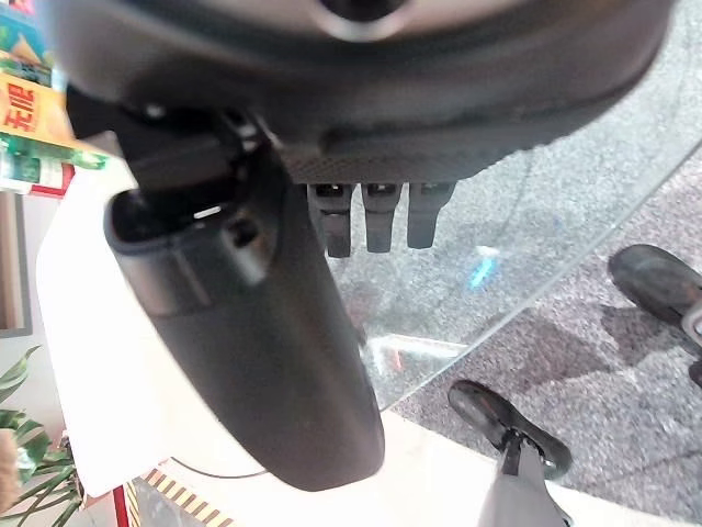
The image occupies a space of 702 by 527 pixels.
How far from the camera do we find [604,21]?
4.2cm

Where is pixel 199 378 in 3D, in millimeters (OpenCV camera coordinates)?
(-30, 21, 67)

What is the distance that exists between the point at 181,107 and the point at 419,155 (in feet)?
0.135

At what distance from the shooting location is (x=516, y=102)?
0.159ft

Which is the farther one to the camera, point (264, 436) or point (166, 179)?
point (264, 436)

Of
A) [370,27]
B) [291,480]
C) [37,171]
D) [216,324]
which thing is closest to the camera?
[370,27]

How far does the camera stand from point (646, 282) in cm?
48.6

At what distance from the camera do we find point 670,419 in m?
0.483

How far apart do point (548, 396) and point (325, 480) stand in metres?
0.599

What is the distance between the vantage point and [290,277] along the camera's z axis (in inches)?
2.53

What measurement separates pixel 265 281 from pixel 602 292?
63.0 centimetres

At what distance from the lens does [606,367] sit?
0.522 meters

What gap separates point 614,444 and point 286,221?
0.685m

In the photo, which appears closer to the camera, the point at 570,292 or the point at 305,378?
the point at 305,378

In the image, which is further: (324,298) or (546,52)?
(324,298)

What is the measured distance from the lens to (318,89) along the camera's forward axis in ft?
0.153

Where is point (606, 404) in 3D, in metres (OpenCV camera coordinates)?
(0.407, 0.208, 0.522)

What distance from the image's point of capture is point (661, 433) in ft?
1.603

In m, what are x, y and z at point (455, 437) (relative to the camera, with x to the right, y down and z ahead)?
(0.204, 0.314, 0.632)

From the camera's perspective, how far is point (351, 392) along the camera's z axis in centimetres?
8.5

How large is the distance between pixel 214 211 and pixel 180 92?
0.019 meters

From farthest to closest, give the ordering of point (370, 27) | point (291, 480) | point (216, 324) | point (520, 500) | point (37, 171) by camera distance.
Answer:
1. point (37, 171)
2. point (520, 500)
3. point (291, 480)
4. point (216, 324)
5. point (370, 27)
